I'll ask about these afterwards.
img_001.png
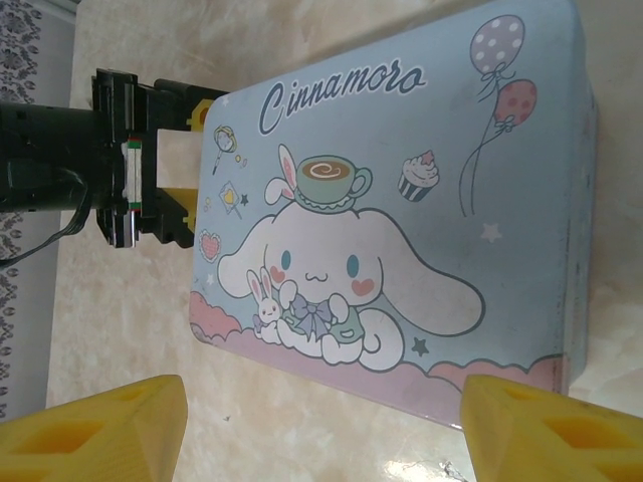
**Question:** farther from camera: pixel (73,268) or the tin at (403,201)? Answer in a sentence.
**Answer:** Between pixel (73,268) and the tin at (403,201), the more distant from the lens is pixel (73,268).

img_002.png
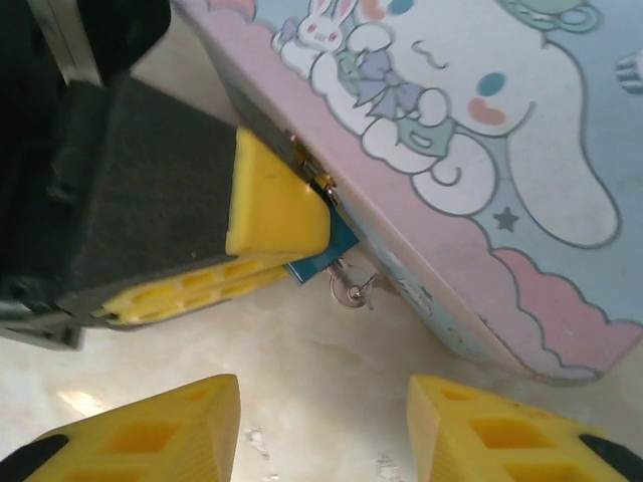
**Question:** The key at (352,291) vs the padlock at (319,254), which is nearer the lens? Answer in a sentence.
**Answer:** In the depth comparison of the key at (352,291) and the padlock at (319,254), the closer one is the padlock.

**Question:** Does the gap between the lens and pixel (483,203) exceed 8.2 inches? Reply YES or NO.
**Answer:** NO

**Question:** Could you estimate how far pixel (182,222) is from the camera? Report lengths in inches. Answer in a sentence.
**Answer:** From where the picture was taken, pixel (182,222) is about 3.6 inches away.

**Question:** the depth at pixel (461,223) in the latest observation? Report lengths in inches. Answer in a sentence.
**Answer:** Pixel (461,223) in the latest observation appears at a camera distance of 3.7 inches.

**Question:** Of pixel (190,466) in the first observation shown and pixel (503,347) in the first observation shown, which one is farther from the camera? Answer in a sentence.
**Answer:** Ranking pixel (503,347) in the first observation shown and pixel (190,466) in the first observation shown by depth, the farther comes out as pixel (190,466) in the first observation shown.

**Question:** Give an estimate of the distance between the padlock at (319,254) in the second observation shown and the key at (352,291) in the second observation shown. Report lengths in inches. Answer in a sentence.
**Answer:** A straight line from the padlock at (319,254) in the second observation shown to the key at (352,291) in the second observation shown would be 1.9 inches long.

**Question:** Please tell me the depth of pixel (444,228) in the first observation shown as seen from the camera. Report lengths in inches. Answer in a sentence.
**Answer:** The camera sees pixel (444,228) in the first observation shown at a depth of 4.8 inches.

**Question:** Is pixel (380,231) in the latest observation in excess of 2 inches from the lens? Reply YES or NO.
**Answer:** YES

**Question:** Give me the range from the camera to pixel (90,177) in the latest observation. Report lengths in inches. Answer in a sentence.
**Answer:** Pixel (90,177) in the latest observation has a depth from the camera of 3.5 inches.

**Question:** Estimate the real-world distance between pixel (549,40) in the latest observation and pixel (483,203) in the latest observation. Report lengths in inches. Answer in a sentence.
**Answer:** In the real scene, pixel (549,40) in the latest observation and pixel (483,203) in the latest observation are separated by 1.9 inches, point to point.

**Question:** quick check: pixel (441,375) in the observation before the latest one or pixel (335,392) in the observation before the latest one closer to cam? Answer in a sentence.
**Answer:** Looking at pixel (441,375) in the observation before the latest one and pixel (335,392) in the observation before the latest one, what sits nearer the lens is pixel (441,375) in the observation before the latest one.

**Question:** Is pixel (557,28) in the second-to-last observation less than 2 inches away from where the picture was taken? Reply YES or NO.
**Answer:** NO

